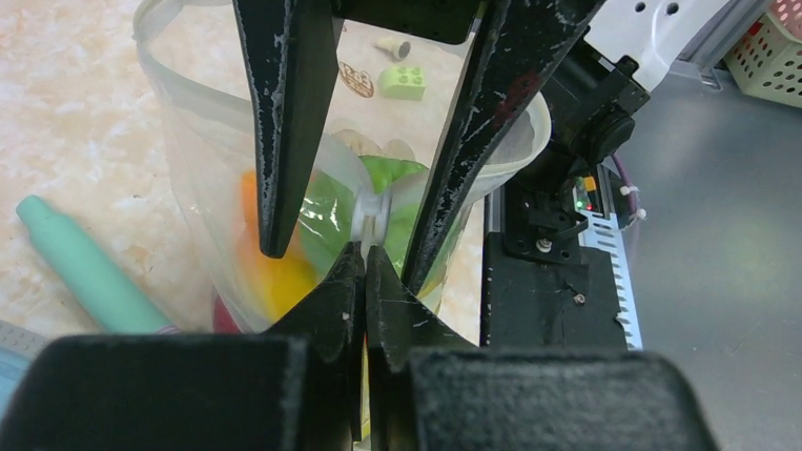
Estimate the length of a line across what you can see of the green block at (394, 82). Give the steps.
Real size ≈ 5.1 cm
Endpoints: (378, 81), (424, 84)
Size in pixels = sqrt((424 - 378)^2 + (84 - 81)^2) = 46 px
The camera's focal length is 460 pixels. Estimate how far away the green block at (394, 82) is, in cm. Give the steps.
Depth = focal length * real size / size in pixels = 460 * 5.1 / 46 = 51.0 cm
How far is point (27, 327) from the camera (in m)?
0.311
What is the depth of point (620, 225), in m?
0.440
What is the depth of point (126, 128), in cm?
43.0
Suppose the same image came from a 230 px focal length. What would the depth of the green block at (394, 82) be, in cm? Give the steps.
Depth = focal length * real size / size in pixels = 230 * 5.1 / 46 = 25.5 cm
